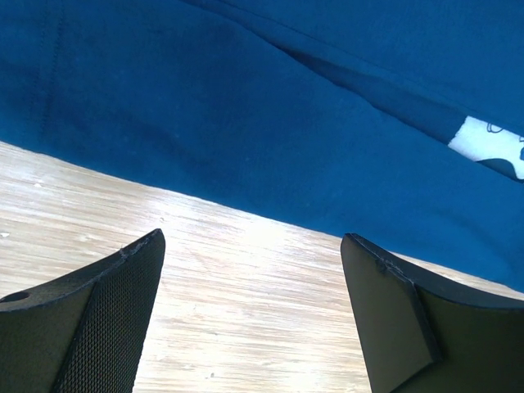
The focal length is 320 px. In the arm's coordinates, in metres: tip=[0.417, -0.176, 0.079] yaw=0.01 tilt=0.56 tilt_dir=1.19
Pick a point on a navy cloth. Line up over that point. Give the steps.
Navy cloth: pixel (309, 114)
Where the gripper would land: (233, 192)
Error right in the image ≈ 0.047 m
Error up in the image ≈ 0.049 m
Image right, in the arm's axes = (cos(yaw), sin(yaw)) = (cos(0.01), sin(0.01)) = (1.000, 0.010)
Image up, in the arm's axes = (-sin(yaw), cos(yaw)) = (-0.010, 1.000)
Move = error right × image right + error up × image up = 0.047 × (1.000, 0.010) + 0.049 × (-0.010, 1.000) = (0.047, 0.049) m
Target = tip + move = (0.417, -0.176) + (0.047, 0.049) = (0.464, -0.127) m
Distance to move = √(0.047² + 0.049²) = 0.068 m
Lined up before the move (within 0.02 m)? 0.068 ≥ 0.02, so no
